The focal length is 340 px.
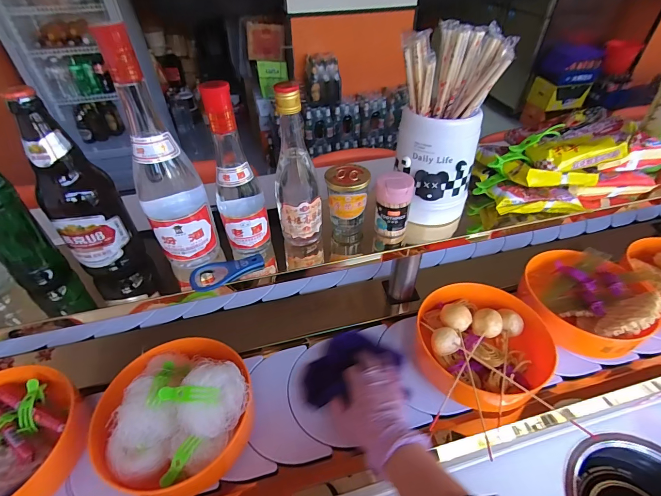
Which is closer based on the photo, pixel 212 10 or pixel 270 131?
pixel 212 10

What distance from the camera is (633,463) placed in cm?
56.2

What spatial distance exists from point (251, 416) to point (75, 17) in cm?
262.2

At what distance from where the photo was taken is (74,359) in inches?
77.79

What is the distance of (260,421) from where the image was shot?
51.1cm

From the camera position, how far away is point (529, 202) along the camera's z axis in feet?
1.640

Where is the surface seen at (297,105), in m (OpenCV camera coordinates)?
(-0.036, -0.154, 0.373)

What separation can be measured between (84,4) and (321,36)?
1.367 meters

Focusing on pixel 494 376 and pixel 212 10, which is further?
pixel 212 10

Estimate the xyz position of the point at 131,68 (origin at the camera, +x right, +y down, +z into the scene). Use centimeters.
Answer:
(-18.6, -16.8, 32.2)

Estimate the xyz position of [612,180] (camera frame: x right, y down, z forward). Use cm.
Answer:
(43.3, -10.3, 53.0)

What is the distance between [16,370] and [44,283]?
0.186 metres

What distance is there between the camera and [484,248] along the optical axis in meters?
0.785

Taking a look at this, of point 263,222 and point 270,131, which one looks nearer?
point 263,222

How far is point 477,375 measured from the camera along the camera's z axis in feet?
1.674

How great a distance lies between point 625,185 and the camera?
0.514 meters

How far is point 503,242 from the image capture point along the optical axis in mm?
794

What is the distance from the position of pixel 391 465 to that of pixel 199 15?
256.4cm

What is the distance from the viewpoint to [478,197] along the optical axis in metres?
0.573

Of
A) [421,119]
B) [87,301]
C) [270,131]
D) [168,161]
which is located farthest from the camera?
[270,131]

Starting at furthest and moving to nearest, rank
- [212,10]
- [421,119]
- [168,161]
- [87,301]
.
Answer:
[212,10] → [87,301] → [421,119] → [168,161]

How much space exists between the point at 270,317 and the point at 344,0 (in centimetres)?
230.8

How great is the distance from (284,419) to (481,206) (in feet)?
1.499
